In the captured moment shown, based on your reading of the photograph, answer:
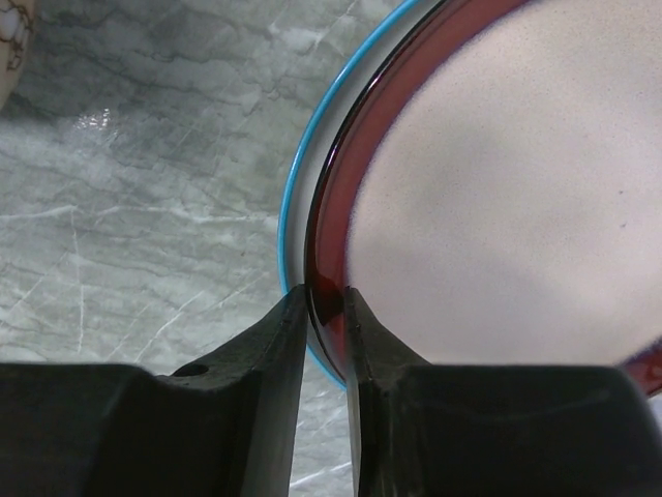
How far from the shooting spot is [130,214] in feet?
0.489

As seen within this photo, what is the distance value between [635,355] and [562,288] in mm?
65

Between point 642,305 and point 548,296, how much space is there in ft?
0.162

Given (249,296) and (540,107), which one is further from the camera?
(249,296)

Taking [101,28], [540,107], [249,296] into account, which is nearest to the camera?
[101,28]

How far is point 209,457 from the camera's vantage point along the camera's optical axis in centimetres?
5.0

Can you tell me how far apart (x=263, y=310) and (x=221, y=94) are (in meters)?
0.090

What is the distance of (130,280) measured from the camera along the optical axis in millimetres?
162

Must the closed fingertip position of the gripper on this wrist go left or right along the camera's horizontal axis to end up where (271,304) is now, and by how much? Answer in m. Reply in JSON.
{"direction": "left", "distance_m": 0.024}

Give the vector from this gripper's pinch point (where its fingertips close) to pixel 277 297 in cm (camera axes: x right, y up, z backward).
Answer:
(-2.1, -0.4, -2.7)

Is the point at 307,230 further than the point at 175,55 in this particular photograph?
Yes

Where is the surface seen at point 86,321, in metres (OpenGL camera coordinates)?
(-0.105, -0.031, -0.168)

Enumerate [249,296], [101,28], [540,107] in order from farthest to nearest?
1. [249,296]
2. [540,107]
3. [101,28]

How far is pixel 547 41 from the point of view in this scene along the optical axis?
133mm

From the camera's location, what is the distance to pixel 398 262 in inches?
6.42

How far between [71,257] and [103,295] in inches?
0.78

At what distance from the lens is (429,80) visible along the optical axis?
13.5 cm

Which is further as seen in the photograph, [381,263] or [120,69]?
[381,263]

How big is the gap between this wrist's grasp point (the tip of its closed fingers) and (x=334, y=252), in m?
0.018

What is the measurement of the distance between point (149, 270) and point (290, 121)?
8.1cm

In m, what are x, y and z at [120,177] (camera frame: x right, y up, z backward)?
(-0.077, 0.024, -0.142)

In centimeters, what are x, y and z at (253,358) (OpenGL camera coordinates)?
(-1.7, -2.3, -8.2)

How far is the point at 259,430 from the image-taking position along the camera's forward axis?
0.061 meters

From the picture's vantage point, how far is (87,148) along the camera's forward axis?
136 mm

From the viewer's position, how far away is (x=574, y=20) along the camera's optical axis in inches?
5.17

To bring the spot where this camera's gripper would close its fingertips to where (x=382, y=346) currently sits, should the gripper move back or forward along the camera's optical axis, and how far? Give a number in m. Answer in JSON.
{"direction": "back", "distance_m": 0.060}
